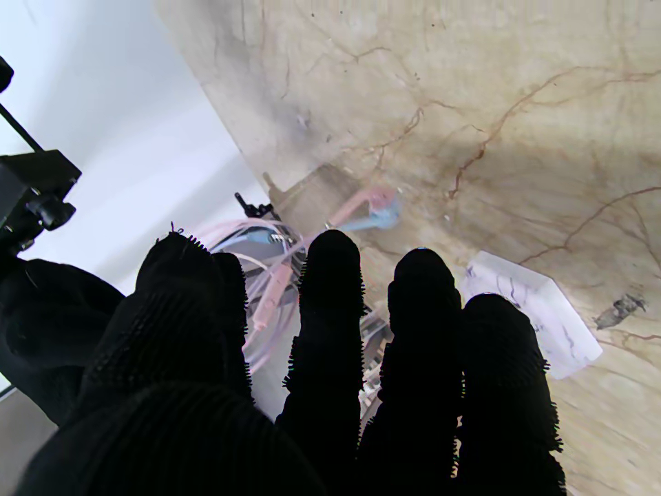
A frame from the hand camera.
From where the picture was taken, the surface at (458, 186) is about 24 cm away.
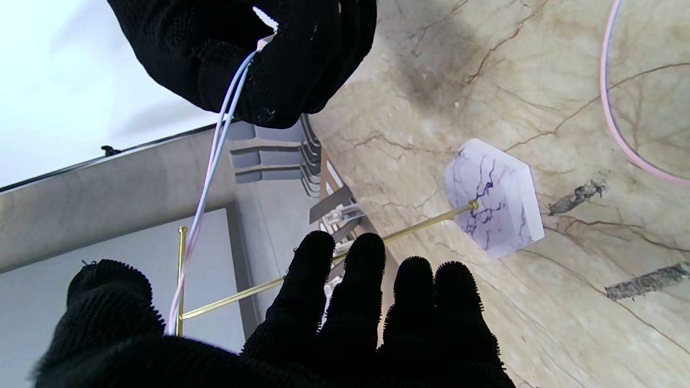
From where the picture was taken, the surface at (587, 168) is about 16 cm away.
